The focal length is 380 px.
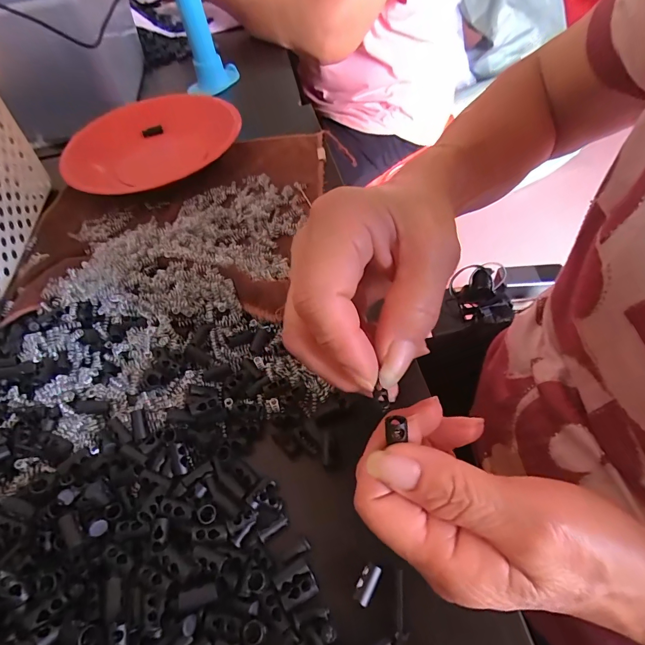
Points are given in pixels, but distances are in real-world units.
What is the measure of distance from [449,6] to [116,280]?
33.06 inches

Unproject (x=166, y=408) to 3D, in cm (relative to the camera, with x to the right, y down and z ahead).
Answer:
(-10.2, 5.6, 25.0)

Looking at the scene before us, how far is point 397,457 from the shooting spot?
0.15m

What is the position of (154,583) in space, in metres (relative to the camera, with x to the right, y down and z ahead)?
(-0.083, 0.129, 0.188)

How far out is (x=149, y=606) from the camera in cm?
18.4

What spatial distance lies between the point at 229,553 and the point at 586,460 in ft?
0.82

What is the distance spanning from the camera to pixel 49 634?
0.18 metres

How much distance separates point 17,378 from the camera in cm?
26.2

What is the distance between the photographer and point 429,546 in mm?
141

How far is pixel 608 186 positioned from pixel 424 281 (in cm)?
20.8

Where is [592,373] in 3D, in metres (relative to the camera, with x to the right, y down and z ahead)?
(0.186, 0.035, 0.262)

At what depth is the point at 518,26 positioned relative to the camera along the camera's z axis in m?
1.58

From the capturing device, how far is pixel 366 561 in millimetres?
194

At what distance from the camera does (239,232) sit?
347mm

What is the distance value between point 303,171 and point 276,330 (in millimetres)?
205

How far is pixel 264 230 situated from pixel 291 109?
0.37m

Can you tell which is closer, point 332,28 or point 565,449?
point 565,449

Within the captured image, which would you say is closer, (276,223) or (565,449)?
(565,449)

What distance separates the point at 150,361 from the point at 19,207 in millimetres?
248

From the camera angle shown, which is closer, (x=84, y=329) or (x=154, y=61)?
(x=84, y=329)

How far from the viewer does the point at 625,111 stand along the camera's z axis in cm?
27.5

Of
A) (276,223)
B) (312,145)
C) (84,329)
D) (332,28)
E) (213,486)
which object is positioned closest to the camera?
(213,486)

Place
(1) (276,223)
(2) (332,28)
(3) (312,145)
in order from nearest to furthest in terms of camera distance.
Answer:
(1) (276,223)
(3) (312,145)
(2) (332,28)
